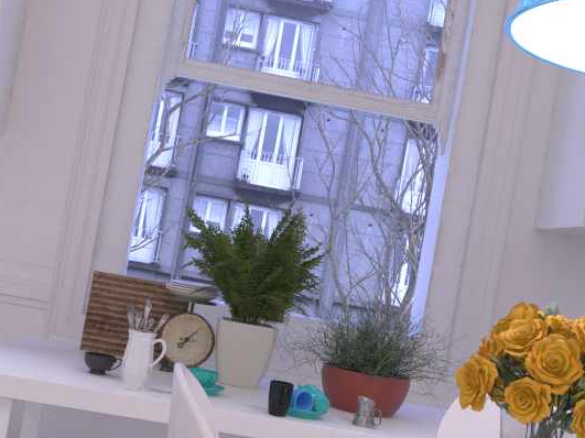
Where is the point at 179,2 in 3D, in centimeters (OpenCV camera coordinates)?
(-39, -75, 336)

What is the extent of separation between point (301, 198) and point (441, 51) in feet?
10.6

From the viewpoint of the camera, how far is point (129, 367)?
7.58ft

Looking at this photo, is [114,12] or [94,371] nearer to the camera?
[94,371]

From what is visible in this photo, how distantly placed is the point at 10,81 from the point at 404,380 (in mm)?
1581

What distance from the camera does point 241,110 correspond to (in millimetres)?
6602

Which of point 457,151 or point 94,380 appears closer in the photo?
point 94,380

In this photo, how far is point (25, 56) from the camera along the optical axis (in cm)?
317

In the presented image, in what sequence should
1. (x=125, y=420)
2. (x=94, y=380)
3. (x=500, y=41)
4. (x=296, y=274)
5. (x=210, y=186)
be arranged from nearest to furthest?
(x=94, y=380), (x=296, y=274), (x=125, y=420), (x=500, y=41), (x=210, y=186)

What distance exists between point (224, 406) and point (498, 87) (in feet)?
5.39

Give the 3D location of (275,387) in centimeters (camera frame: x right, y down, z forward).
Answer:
(-4, 39, 225)

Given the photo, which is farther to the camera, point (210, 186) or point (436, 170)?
point (210, 186)

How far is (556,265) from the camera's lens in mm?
3352

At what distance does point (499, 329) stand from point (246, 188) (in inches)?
205

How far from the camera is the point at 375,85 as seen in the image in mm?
3450

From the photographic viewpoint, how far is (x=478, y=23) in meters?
3.38

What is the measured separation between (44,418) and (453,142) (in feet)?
5.40

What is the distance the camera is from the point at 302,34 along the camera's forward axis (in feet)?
11.2

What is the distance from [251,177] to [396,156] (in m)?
1.00

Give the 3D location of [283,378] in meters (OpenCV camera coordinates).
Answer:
(-0.03, 0.53, 3.22)

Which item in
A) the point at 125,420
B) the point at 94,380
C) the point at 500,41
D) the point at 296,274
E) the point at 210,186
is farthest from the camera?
the point at 210,186

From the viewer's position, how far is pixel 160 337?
2730mm

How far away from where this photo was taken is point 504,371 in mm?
1363
